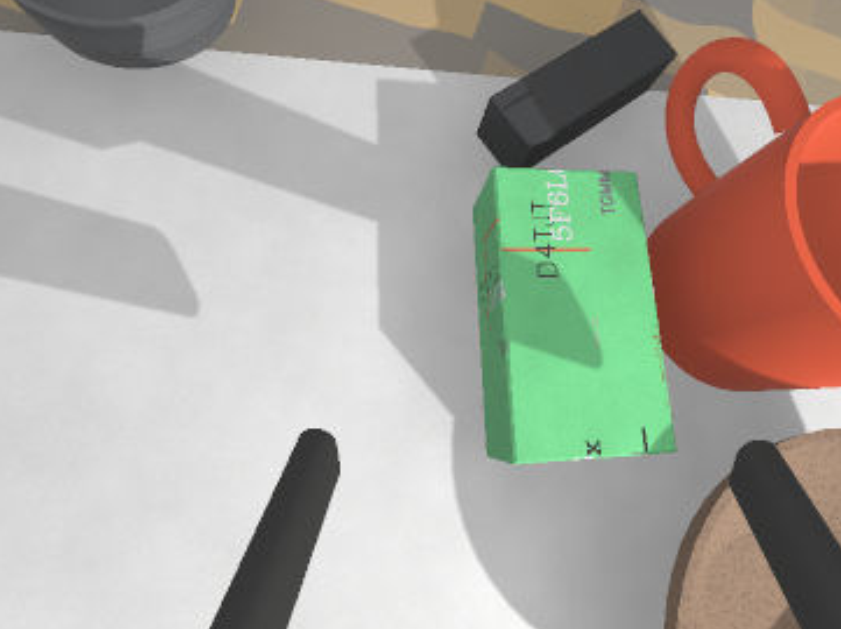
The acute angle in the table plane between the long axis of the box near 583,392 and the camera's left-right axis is 88 degrees.
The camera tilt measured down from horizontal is 78 degrees.
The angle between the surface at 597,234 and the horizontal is 0 degrees.
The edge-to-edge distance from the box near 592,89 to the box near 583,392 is 1.1 cm.
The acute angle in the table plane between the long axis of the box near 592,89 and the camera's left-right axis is 37 degrees.
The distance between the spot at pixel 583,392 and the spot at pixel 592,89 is 10.4 cm.
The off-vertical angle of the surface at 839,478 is 38 degrees.
